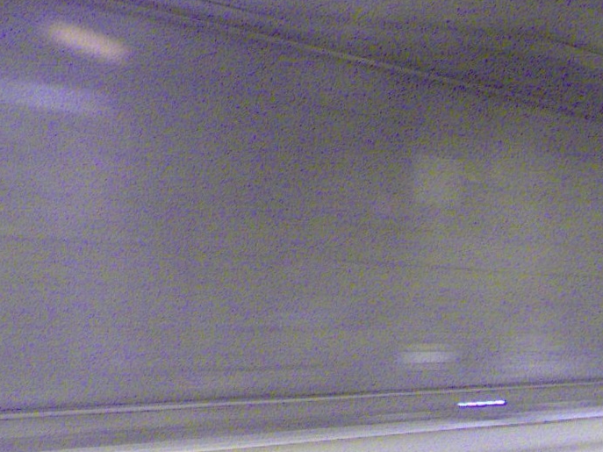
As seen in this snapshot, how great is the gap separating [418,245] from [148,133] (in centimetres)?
506

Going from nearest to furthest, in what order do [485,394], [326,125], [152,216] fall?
[152,216], [326,125], [485,394]

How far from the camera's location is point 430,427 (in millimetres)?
10665

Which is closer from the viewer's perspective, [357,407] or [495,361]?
[357,407]

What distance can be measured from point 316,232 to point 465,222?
10.6 ft

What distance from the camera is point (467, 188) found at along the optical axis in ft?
47.9

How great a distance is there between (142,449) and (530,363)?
923 centimetres

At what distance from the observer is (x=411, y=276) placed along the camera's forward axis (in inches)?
539

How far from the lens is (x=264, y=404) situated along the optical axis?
11.1 m

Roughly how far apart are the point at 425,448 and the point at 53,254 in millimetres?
4463

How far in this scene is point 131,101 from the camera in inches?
405

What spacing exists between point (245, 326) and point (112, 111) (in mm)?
3283

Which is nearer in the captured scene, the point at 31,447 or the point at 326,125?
the point at 31,447

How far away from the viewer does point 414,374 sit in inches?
540

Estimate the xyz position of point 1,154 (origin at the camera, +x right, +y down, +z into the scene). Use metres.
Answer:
(-3.26, -0.77, 9.10)

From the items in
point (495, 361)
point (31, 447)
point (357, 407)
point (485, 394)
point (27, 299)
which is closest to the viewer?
point (31, 447)

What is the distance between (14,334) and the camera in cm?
914

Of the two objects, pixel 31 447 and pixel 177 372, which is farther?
pixel 177 372

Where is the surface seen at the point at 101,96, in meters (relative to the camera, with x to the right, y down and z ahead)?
(-2.34, -1.46, 10.03)

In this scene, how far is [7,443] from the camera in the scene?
7948 millimetres

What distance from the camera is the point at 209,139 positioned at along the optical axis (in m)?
11.1

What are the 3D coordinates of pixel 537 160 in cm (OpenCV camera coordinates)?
(384, -102, 1590)

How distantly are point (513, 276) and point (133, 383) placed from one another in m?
7.59
